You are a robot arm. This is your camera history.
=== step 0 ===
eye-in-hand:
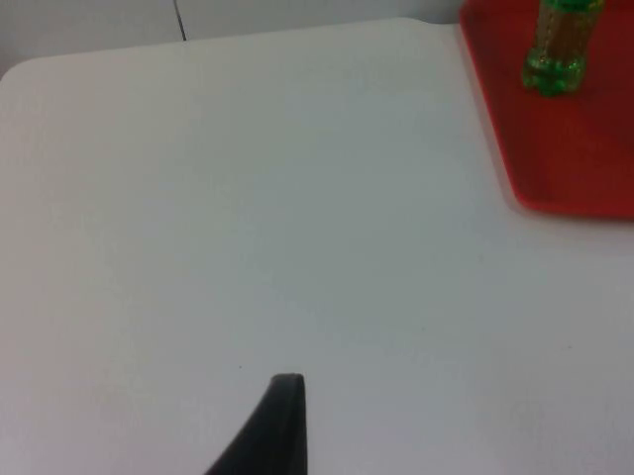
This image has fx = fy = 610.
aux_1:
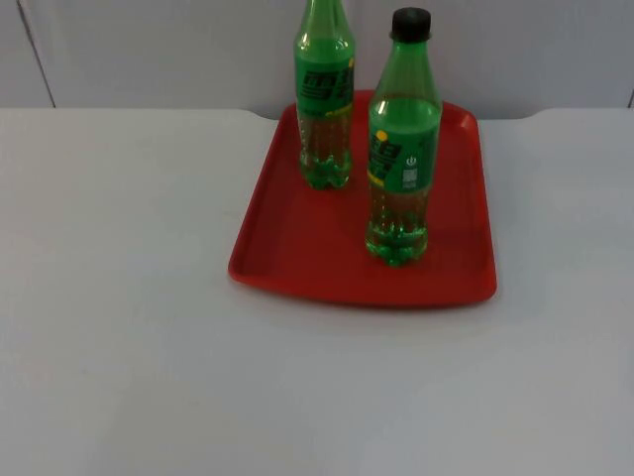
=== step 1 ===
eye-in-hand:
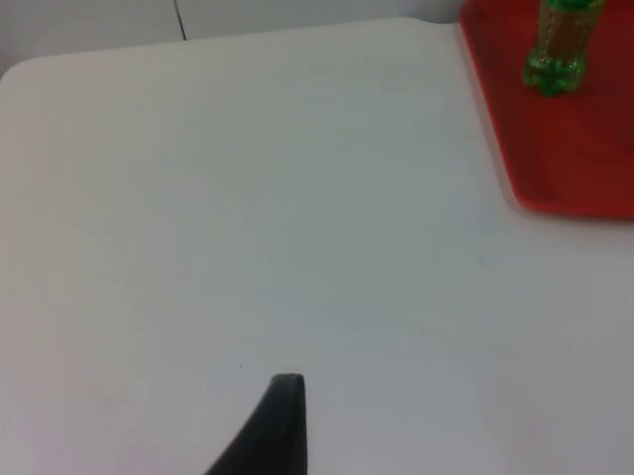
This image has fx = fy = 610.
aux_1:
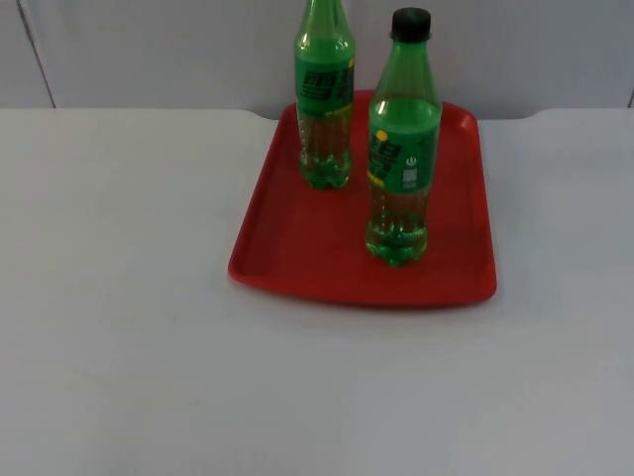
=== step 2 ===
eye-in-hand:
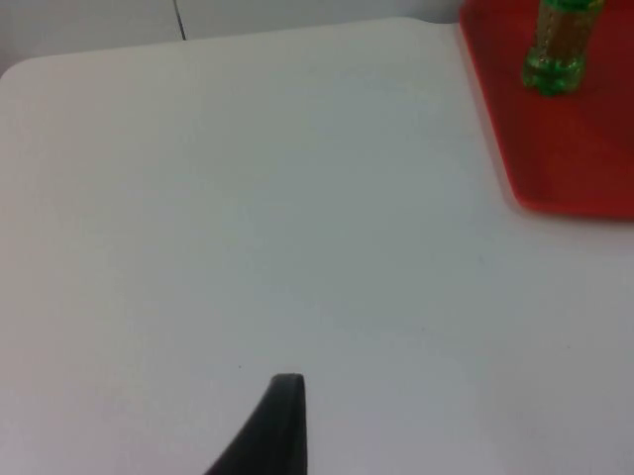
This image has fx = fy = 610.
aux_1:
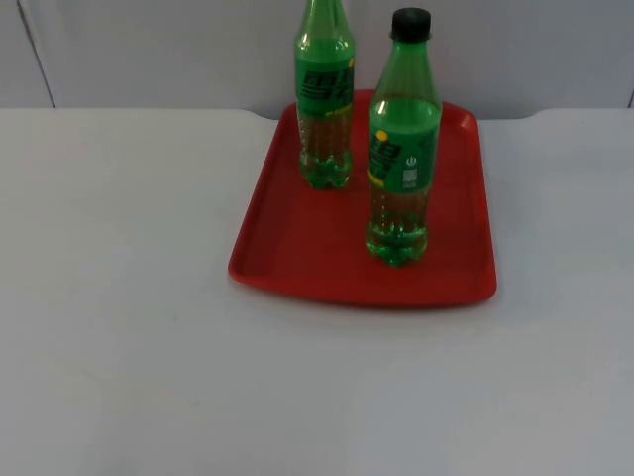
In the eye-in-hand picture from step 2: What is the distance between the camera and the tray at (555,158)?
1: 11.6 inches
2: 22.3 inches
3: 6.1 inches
2
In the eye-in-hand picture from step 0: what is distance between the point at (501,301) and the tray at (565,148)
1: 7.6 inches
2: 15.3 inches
1
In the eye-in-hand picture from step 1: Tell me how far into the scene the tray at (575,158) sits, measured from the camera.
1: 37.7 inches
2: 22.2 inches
2
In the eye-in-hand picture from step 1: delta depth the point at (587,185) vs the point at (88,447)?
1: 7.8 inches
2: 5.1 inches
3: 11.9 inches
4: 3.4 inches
2
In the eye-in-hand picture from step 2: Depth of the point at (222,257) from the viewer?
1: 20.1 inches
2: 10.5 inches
1
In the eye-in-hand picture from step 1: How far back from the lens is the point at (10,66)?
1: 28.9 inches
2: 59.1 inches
1
